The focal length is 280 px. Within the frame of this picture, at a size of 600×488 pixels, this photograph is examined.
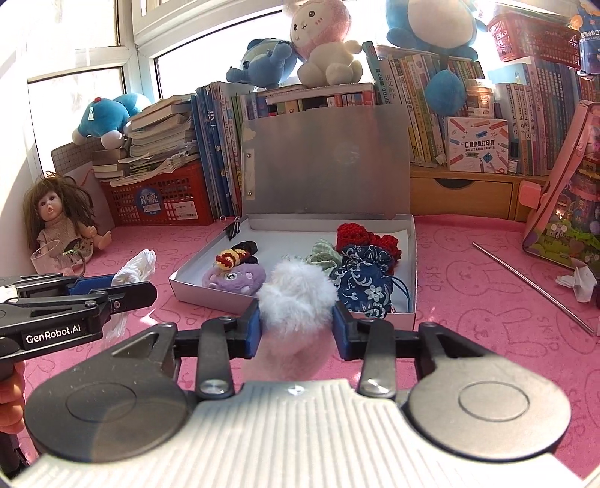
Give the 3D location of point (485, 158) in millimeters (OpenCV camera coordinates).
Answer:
(327, -140, 390)

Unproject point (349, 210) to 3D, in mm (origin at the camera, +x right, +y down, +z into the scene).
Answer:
(90, -48, 469)

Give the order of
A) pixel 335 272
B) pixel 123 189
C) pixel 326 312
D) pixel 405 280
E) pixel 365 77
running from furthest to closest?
pixel 123 189 > pixel 365 77 > pixel 405 280 > pixel 335 272 > pixel 326 312

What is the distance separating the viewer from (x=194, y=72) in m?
0.709

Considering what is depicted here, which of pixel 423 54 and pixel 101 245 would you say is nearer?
pixel 423 54

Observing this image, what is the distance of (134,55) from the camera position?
26.90 inches

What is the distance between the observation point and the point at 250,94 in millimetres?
496

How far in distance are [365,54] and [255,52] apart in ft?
0.778

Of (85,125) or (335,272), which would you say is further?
(85,125)

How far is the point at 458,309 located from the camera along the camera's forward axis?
0.266 metres

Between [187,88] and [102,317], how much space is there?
0.838 meters

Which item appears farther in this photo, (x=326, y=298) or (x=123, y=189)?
(x=123, y=189)

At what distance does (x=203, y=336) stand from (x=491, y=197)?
1.659 ft

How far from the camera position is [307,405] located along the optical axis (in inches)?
2.00

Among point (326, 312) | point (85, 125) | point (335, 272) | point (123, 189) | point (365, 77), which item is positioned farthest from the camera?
point (123, 189)

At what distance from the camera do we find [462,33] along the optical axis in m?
0.355

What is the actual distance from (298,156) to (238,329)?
0.435m

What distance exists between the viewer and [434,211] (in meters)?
0.453

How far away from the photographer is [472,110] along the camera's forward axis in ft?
1.252

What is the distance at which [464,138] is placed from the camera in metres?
0.392

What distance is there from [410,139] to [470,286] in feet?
1.022

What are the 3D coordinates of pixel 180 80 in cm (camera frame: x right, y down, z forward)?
(-37.2, -50.6, 73.6)

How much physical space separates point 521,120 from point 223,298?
552mm
